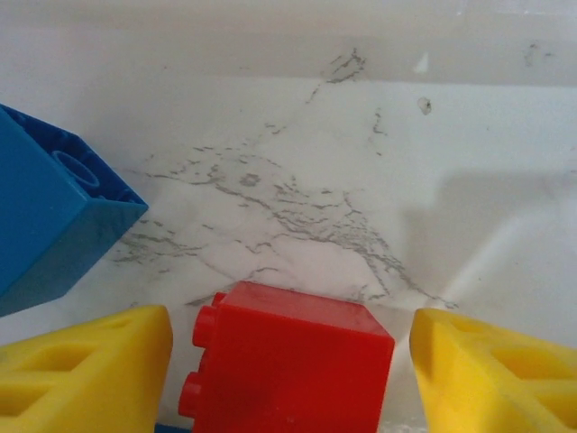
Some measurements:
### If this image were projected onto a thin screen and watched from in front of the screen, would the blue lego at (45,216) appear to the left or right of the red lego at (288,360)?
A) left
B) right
A

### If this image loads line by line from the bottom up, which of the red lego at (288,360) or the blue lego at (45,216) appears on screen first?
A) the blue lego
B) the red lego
B

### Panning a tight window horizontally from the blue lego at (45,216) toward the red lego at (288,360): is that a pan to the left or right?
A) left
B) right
B

